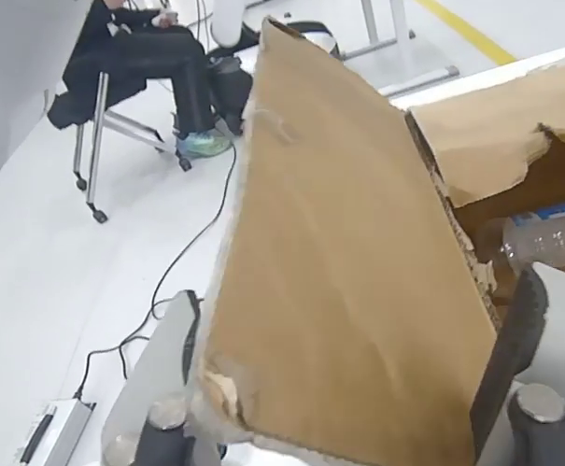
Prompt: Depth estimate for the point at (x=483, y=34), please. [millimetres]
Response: 2365 millimetres

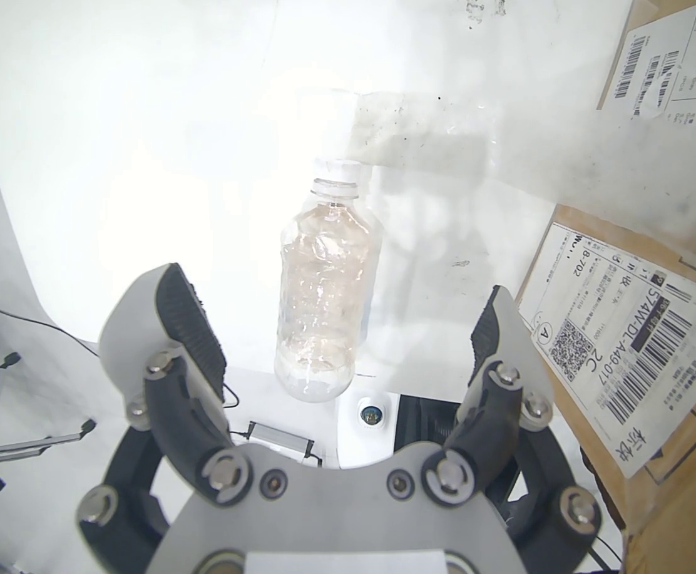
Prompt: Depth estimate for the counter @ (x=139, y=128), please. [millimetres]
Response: 213 millimetres

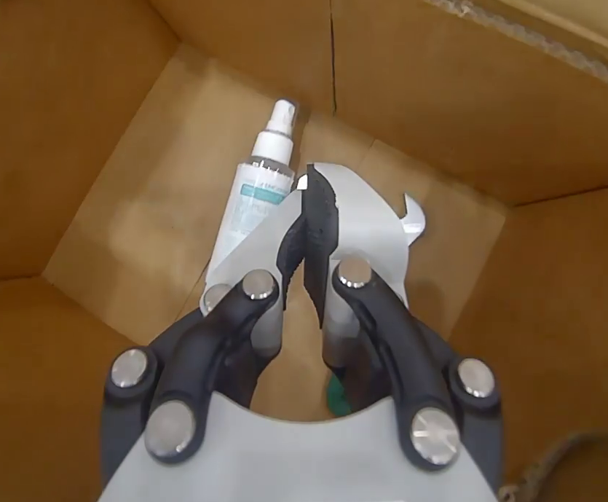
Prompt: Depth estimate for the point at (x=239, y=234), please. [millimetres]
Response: 238 millimetres

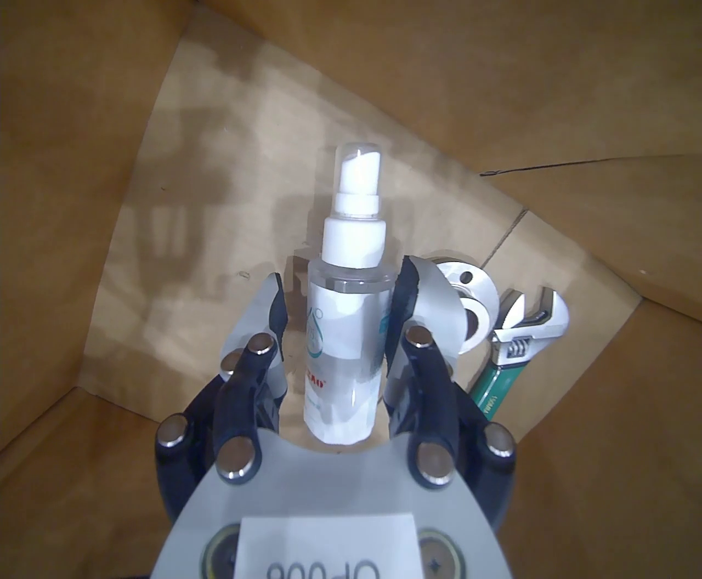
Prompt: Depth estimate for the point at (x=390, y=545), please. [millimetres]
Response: 49 millimetres

